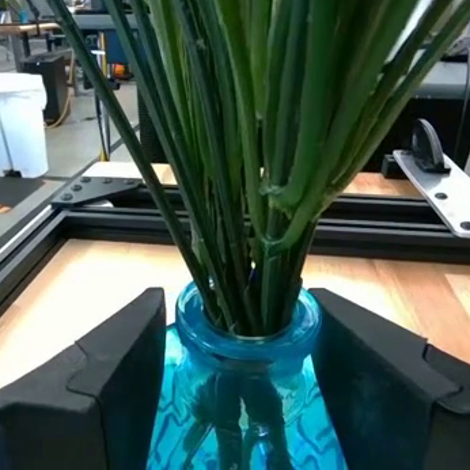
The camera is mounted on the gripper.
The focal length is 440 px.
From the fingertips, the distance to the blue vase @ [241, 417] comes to 26 mm.
